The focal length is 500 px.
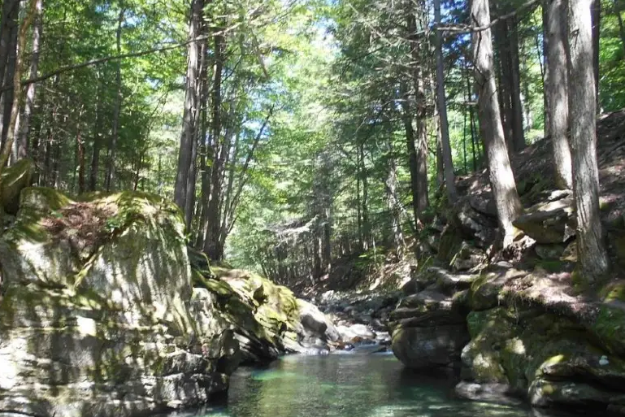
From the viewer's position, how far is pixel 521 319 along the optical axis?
8.93 m

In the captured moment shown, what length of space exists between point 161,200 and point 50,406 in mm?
3851

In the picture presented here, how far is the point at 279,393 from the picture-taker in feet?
30.7

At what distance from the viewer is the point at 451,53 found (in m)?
17.6

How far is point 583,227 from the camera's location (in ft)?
26.4

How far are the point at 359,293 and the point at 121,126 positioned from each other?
644 inches

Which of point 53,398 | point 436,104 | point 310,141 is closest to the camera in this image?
point 53,398

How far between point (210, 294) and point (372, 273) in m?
22.1

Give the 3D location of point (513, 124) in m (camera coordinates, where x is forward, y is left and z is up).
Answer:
(18.45, -7.35, 3.07)

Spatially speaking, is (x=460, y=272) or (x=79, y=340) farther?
(x=460, y=272)

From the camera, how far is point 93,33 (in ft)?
55.6

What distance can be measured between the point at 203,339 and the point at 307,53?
39.0 ft

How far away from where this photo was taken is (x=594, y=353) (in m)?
7.11

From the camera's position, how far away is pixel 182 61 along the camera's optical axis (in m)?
20.5

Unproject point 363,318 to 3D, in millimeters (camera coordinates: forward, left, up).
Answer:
(21781, -2228, -4794)

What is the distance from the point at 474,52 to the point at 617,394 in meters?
8.83

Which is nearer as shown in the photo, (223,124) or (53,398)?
(53,398)

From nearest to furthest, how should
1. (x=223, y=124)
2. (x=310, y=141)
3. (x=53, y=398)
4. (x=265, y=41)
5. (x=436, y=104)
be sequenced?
(x=53, y=398)
(x=265, y=41)
(x=436, y=104)
(x=223, y=124)
(x=310, y=141)

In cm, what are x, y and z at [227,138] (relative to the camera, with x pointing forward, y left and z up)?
(2251, 385, 318)

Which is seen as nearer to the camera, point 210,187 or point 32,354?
point 32,354

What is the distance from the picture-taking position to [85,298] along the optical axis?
709cm

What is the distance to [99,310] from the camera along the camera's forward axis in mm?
7117

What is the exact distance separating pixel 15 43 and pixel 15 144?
10.4 feet
